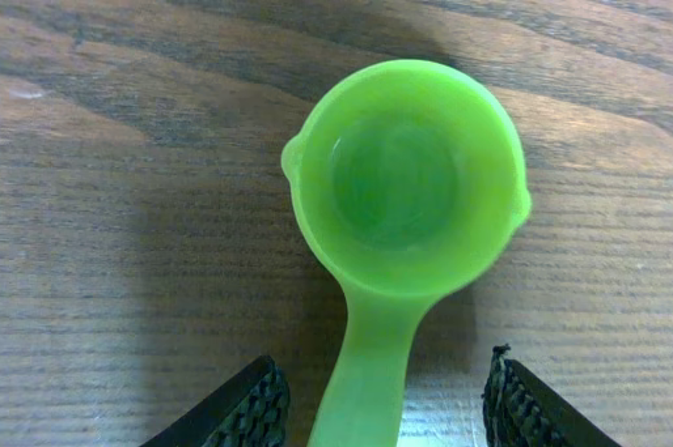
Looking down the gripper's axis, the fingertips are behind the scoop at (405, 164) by 29 millimetres.
